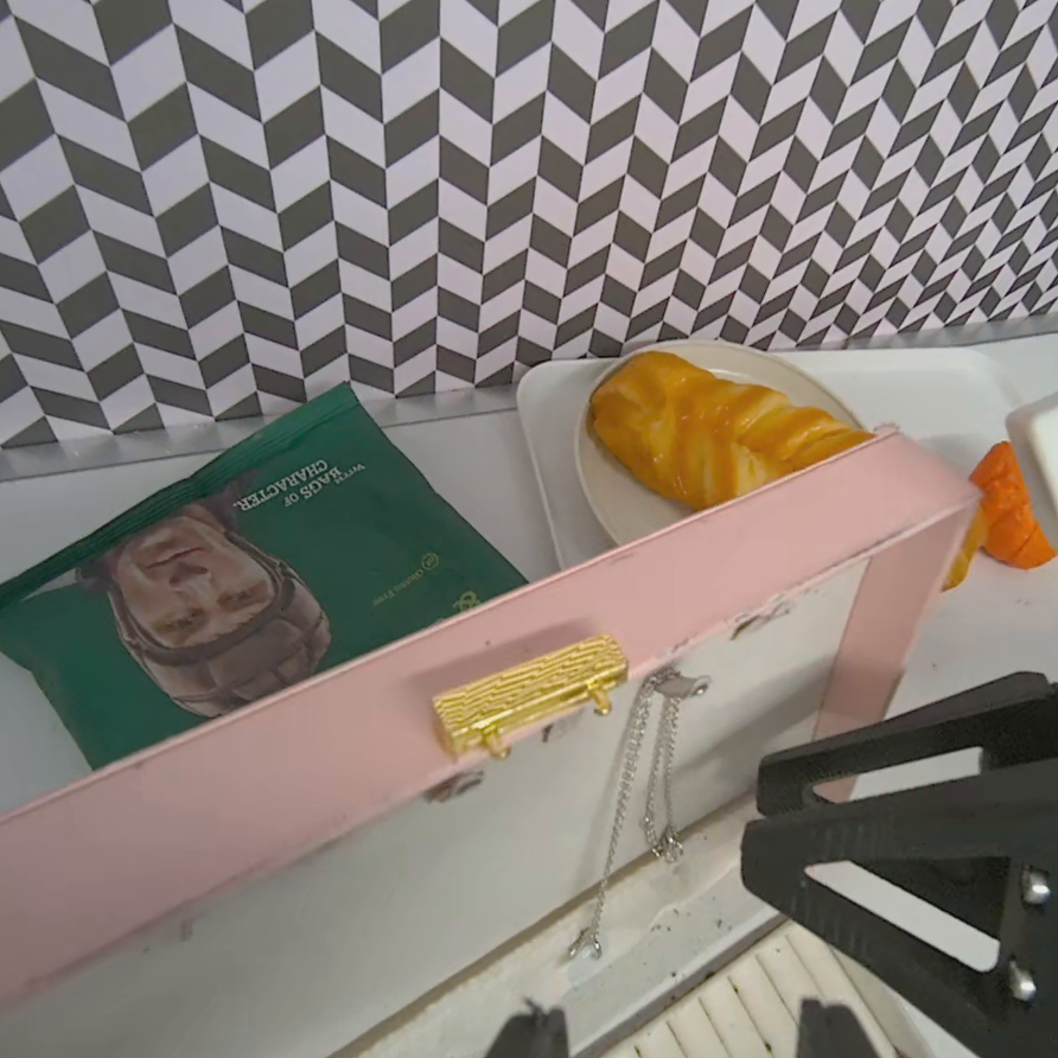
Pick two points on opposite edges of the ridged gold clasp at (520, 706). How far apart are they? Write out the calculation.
Physical size ≈ 3.5 cm
Edges: (439, 737), (628, 666)
Apparent size = √((628 - 439)² + (737 - 666)²) = 202 px
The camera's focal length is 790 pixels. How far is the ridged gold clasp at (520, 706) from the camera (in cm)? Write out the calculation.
Distance = focal length · physical size / apparent size = 790 · 3.5 / 202 = 13.7 cm
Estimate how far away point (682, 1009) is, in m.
0.29
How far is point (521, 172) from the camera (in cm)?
40.4
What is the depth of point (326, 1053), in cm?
20.5
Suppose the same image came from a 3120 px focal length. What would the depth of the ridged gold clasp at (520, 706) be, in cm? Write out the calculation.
Distance = focal length · physical size / apparent size = 3120 · 3.5 / 202 = 54.1 cm
